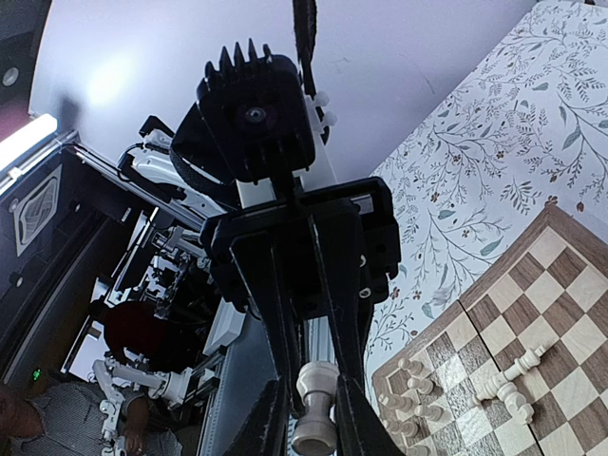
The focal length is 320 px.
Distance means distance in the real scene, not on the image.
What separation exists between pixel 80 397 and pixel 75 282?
3.769 metres

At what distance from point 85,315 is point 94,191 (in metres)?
3.661

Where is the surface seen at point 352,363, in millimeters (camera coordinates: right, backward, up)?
(17, -108, -49)

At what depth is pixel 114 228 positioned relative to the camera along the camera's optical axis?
4.630m

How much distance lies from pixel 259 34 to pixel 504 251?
0.593 m

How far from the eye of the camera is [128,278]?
99.3cm

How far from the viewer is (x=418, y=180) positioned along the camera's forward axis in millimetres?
545

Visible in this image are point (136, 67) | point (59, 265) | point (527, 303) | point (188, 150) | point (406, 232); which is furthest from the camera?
point (59, 265)

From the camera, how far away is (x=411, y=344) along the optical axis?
337mm

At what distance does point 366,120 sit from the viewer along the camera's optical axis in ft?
2.309

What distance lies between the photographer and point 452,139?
1.677ft

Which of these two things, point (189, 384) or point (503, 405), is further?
point (189, 384)

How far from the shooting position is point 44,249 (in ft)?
11.818

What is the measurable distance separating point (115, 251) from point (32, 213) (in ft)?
6.293

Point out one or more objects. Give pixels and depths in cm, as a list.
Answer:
- board (560,286): 21.6 cm

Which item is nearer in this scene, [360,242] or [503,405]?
[360,242]

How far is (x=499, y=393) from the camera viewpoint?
204 millimetres

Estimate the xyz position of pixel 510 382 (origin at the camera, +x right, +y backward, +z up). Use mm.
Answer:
(165, -203, -126)
